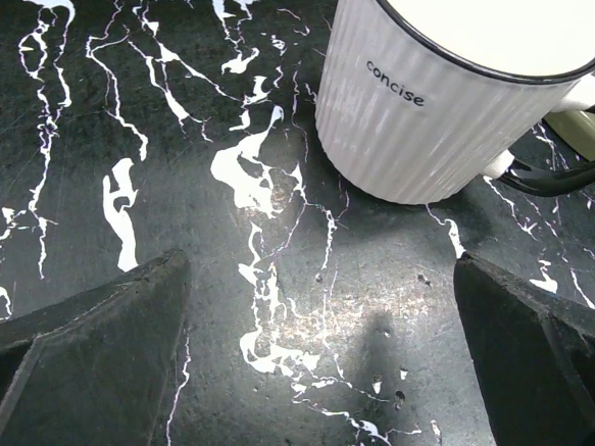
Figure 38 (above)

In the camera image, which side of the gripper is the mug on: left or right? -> right
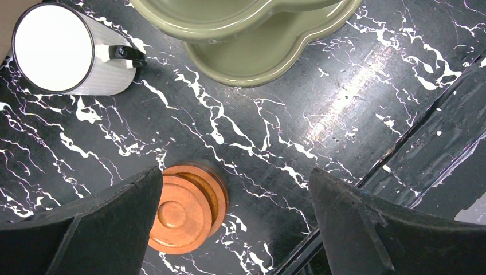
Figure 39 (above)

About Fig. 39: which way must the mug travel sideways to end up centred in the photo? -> right
